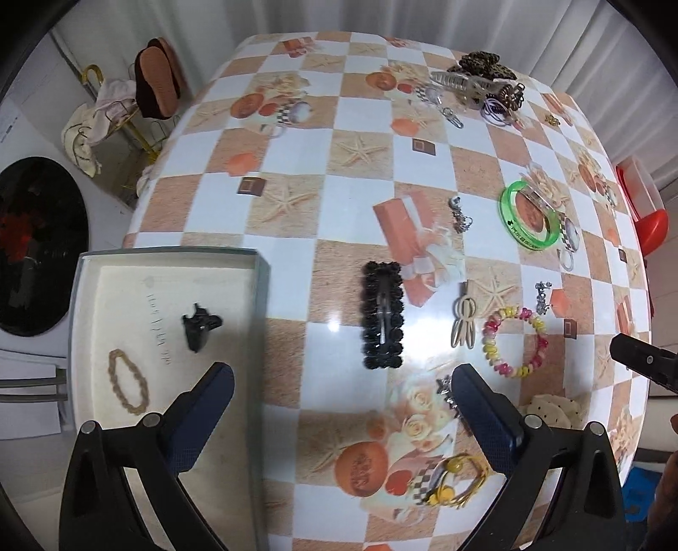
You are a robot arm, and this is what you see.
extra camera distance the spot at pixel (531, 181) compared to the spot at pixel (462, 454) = 0.06 meters
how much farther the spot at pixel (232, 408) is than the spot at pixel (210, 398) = 0.09 meters
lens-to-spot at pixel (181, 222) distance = 0.21 meters
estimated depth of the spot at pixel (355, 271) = 0.20 meters
